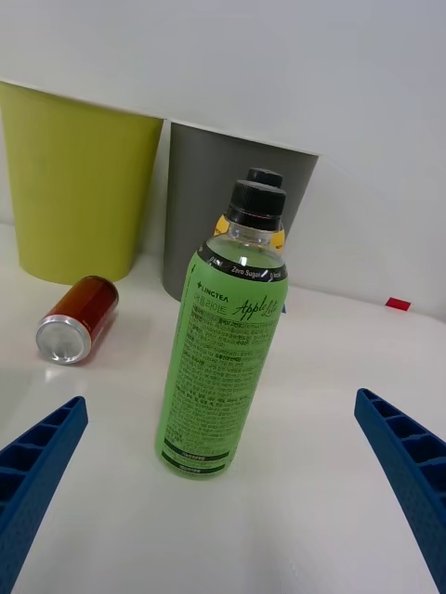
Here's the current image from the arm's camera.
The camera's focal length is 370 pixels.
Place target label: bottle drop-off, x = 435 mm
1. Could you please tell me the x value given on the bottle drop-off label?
435 mm
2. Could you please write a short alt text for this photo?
A robot gripper's view of a white table with a drink bottle, a can lying on its side and two bins.
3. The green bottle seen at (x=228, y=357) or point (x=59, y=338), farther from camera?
point (x=59, y=338)
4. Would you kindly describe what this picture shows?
Between two blue gripper fingers, a green bottle with a black cap stands on a white surface, with a reddish can and a yellow-green and a grey bin behind it.
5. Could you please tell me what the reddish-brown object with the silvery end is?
It is a drink can lying on its side.
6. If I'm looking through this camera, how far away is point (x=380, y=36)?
0.492 meters
